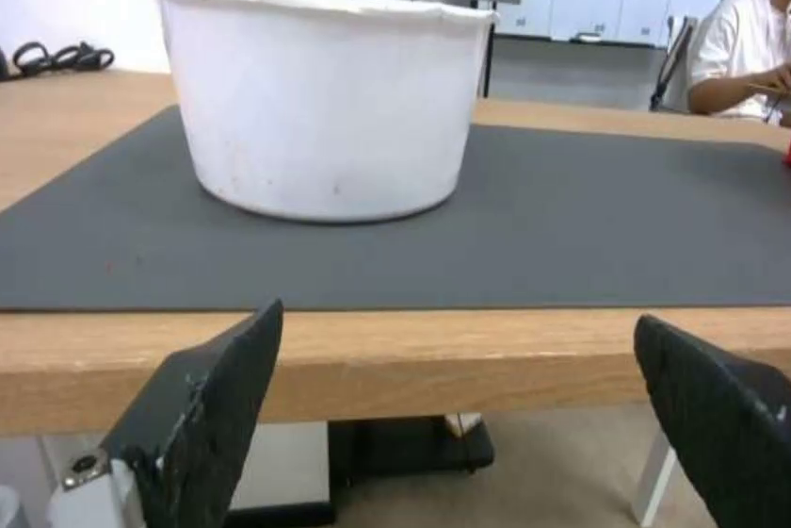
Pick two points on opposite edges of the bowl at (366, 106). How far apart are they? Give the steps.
Actual size ≈ 18.8 cm
Opposite edges: (180, 106), (475, 106)
Apparent size = 475 − 180 = 295 px
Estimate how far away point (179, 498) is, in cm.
8.1
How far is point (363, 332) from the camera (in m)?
0.215
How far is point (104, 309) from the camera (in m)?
0.206
